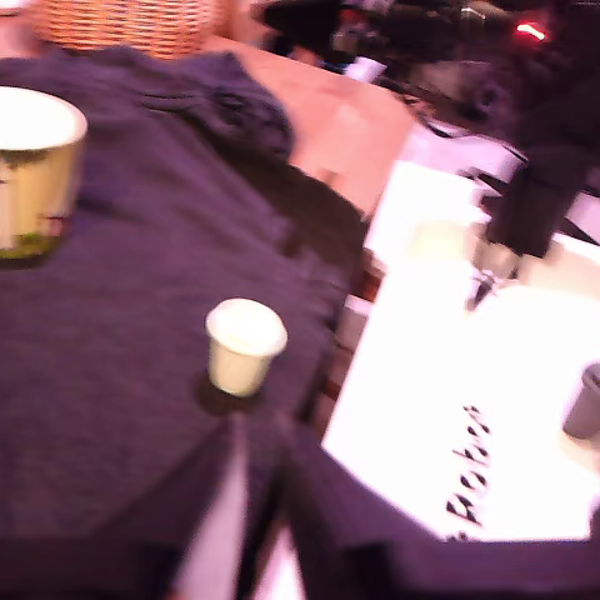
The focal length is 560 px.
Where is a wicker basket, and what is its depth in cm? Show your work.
Pixel: (164, 28)
Opposite edges: (34, 29), (213, 29)
Span in the image = 213 - 34 = 179 px
True span ~ 20.8 cm
Depth = focal length * true span / span in the image = 560 * 20.8 / 179 = 65.1 cm
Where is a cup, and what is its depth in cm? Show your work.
Pixel: (11, 199)
Opposite edges: (1, 86), (1, 258)
Span in the image = 258 - 86 = 172 px
True span ~ 10.9 cm
Depth = focal length * true span / span in the image = 560 * 10.9 / 172 = 35.5 cm
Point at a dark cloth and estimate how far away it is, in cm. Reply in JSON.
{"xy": [16, 399], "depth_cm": 27.4}
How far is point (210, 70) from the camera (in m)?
0.55
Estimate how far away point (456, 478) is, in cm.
27.7
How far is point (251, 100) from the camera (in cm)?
52.5
